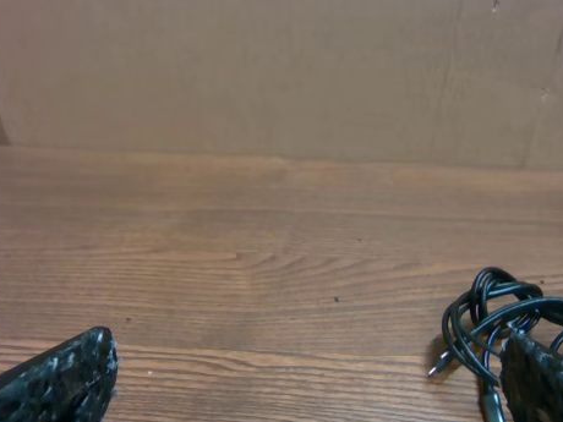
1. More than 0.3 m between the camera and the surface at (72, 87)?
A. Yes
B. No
A. Yes
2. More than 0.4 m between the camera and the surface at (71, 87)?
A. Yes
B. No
A. Yes
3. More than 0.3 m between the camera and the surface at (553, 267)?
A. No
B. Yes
B. Yes
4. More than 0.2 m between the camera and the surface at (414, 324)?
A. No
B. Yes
B. Yes
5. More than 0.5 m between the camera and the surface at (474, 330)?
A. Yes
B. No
B. No
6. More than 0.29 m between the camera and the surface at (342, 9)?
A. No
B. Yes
B. Yes
